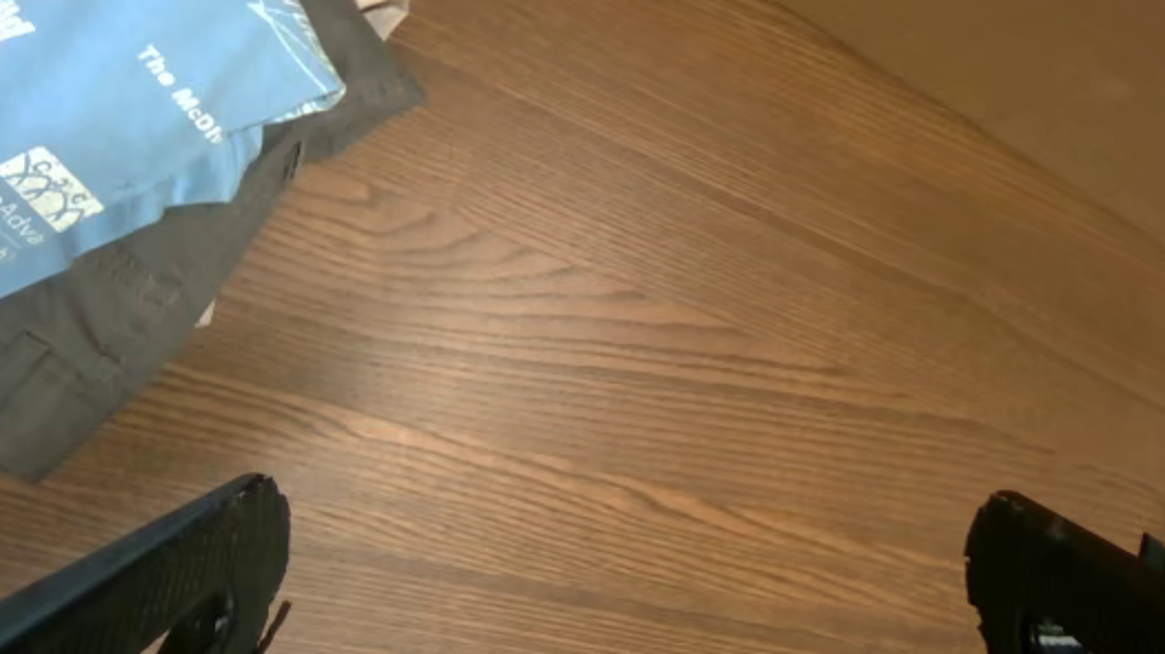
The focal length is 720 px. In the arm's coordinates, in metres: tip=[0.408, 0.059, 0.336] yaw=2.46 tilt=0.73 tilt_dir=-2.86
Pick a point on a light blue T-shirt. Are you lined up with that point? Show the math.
Light blue T-shirt: at (120, 45)
Spot straight below the gripper: (344, 387)
Error right in the image ≈ -0.103 m
Error up in the image ≈ 0.141 m
Image right, in the arm's axes = (cos(yaw), sin(yaw)) = (cos(2.46), sin(2.46)) = (-0.777, 0.630)
Image up, in the arm's axes = (-sin(yaw), cos(yaw)) = (-0.630, -0.777)
Move = error right * image right + error up * image up = -0.103 * (-0.777, 0.630) + 0.141 * (-0.630, -0.777) = (-0.009, -0.174) m
Goal = tip + move = (0.408, 0.059) + (-0.009, -0.174) = (0.399, -0.115) m
Length of the move = sqrt((-0.009)^2 + (-0.174)^2) = 0.174 m
Lined up (within 0.02 m)? 0.174 >= 0.02, so no
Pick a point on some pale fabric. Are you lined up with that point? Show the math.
Pale fabric: at (380, 1)
Spot straight below the gripper: (344, 387)
Error right in the image ≈ 0.002 m
Error up in the image ≈ 0.207 m
Image right, in the arm's axes = (cos(yaw), sin(yaw)) = (cos(2.46), sin(2.46)) = (-0.777, 0.630)
Image up, in the arm's axes = (-sin(yaw), cos(yaw)) = (-0.630, -0.777)
Move = error right * image right + error up * image up = 0.002 * (-0.777, 0.630) + 0.207 * (-0.630, -0.777) = (-0.132, -0.160) m
Goal = tip + move = (0.408, 0.059) + (-0.132, -0.160) = (0.276, -0.101) m
Length of the move = sqrt((-0.132)^2 + (-0.160)^2) = 0.207 m
Lined up (within 0.02 m)? 0.207 >= 0.02, so no
